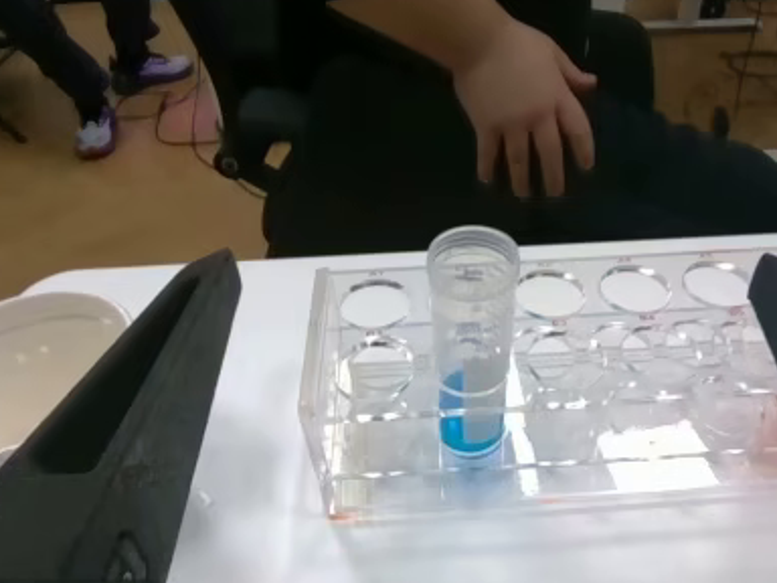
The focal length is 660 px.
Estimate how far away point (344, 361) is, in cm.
26.8
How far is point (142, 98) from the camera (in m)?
2.14
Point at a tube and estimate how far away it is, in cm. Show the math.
Location: (472, 353)
Endpoints: (434, 342), (510, 342)
Size in the image = 510 - 434 = 76 px
Real size ≈ 2.7 cm
Distance = focal length * real size / size in the image = 660 * 2.7 / 76 = 23.4 cm
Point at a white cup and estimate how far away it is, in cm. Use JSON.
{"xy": [1, 393], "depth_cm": 23.8}
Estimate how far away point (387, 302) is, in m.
0.28
